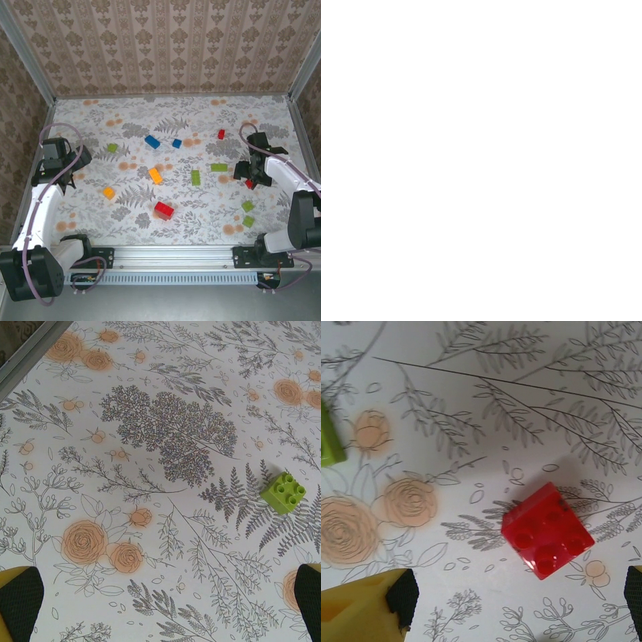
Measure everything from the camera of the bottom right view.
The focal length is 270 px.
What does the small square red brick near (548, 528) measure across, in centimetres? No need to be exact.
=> 3 centimetres
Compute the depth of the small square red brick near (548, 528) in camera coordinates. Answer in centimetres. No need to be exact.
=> 12 centimetres
